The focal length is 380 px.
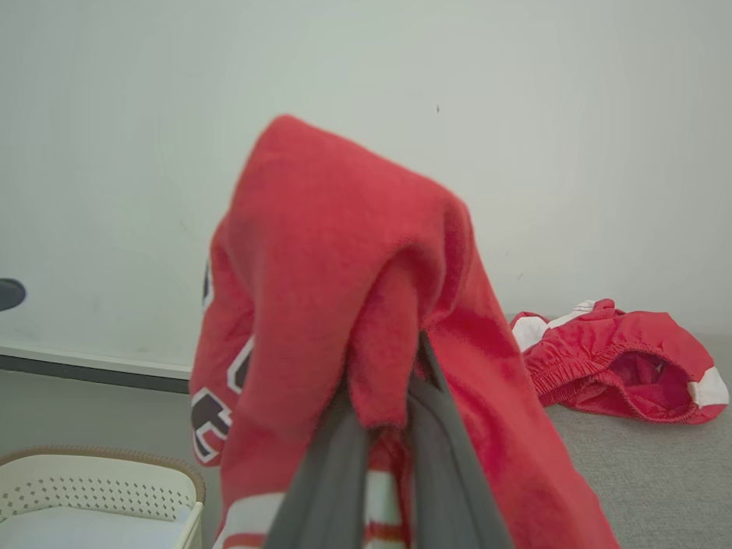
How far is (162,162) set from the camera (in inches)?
25.30

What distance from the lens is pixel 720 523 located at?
209 mm

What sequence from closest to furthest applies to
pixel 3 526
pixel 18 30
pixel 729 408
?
pixel 729 408, pixel 3 526, pixel 18 30

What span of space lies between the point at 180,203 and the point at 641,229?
29.86 inches

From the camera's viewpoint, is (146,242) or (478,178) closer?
(478,178)

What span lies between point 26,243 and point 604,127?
1.004 m

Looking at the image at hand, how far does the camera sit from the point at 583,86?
0.518m

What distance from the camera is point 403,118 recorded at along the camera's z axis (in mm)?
570

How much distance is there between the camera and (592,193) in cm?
56.7

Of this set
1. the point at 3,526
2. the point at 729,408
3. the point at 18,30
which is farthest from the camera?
the point at 18,30

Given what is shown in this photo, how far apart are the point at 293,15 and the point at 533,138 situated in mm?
376

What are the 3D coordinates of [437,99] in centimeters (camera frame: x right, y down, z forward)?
(10.3, -25.1, 55.4)

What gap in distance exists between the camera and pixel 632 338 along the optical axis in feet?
1.014

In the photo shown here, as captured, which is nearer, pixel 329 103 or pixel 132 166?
pixel 329 103

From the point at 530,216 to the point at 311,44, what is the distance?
16.06 inches

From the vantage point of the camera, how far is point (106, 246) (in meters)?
0.711

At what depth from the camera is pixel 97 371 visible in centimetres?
81.9

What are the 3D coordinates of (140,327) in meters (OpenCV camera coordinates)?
(-0.445, 0.105, 0.771)

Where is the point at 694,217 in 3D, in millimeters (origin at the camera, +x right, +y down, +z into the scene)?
(521, -93, 553)

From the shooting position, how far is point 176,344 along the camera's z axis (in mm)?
776

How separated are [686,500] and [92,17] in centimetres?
88.4

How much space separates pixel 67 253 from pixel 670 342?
3.034 feet

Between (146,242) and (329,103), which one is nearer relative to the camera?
(329,103)
